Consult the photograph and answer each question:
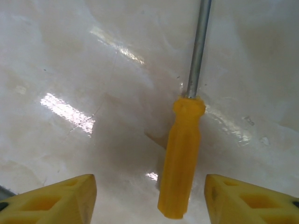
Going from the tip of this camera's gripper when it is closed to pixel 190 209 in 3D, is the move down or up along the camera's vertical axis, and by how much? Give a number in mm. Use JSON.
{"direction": "down", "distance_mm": 28}

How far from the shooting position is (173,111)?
10.9 cm

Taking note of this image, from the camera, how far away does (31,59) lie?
0.344 ft

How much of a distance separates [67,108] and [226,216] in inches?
3.88

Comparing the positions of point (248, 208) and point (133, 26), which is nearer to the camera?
point (248, 208)

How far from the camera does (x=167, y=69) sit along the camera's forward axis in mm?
104

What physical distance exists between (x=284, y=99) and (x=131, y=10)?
0.10m

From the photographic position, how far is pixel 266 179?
116 millimetres

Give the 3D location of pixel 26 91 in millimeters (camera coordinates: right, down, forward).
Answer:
(-73, -14, 109)

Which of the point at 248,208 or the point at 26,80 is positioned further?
the point at 26,80

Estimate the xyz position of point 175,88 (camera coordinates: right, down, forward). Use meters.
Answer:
(0.015, -0.015, 0.106)

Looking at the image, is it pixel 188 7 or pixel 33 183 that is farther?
pixel 33 183

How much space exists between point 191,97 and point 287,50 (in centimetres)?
5.9

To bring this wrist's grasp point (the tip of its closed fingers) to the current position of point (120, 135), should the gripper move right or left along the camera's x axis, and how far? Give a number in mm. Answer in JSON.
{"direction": "left", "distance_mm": 18}

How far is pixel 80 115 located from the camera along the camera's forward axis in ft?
0.36

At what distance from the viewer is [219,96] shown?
0.11 metres

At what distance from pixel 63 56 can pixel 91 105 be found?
0.105ft

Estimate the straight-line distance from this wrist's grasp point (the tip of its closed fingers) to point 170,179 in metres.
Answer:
0.01

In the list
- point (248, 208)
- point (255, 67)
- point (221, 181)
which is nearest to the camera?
point (248, 208)

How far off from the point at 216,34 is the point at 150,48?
37 millimetres

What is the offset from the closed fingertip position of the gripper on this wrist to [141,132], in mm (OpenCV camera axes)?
(-5, -24, 18)

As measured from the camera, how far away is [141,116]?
11.0 centimetres

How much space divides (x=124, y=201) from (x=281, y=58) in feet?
0.42

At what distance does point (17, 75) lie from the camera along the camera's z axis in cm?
10.7

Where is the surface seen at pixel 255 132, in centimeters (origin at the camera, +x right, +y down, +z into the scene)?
(6.4, 1.1, 11.0)

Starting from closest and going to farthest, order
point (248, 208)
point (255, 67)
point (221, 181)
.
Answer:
point (248, 208)
point (221, 181)
point (255, 67)

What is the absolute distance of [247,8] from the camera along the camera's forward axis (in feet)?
0.32
